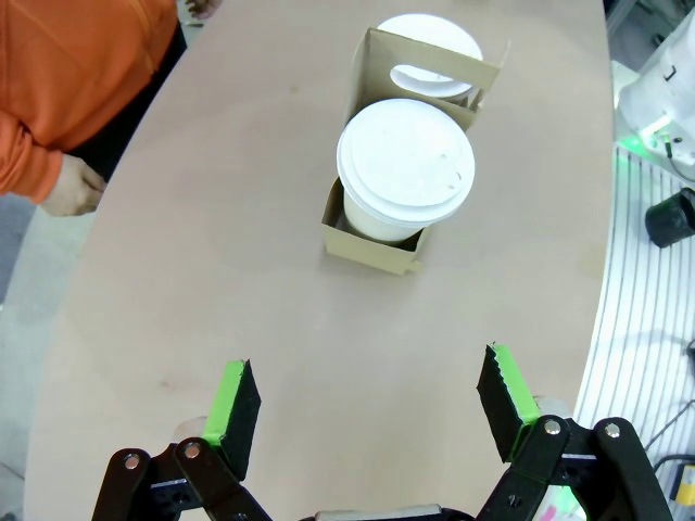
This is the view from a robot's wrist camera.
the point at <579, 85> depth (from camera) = 46.9 centimeters.
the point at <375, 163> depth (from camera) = 23.3 centimeters.
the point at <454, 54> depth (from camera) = 19.6 centimeters.
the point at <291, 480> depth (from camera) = 35.7 centimeters.
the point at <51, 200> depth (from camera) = 44.0 centimeters.
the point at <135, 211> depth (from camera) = 42.2 centimeters.
